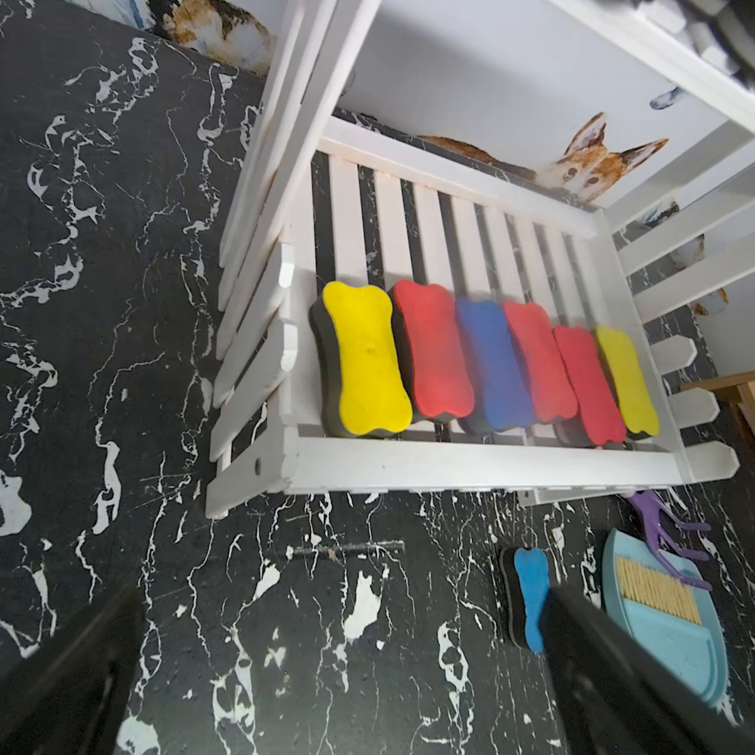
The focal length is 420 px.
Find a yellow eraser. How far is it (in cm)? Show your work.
Location: (640, 415)
Edge pixels: (610, 328), (646, 434)
Size in the image = sqrt((646 - 610)^2 + (434 - 328)^2) = 112 px
Actual size: about 7.0 cm
Depth = focal length * actual size / size in the image = 420 * 7.0 / 112 = 26.2 cm
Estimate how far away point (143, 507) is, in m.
0.270
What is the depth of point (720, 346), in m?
0.692
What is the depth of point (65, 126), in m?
0.339
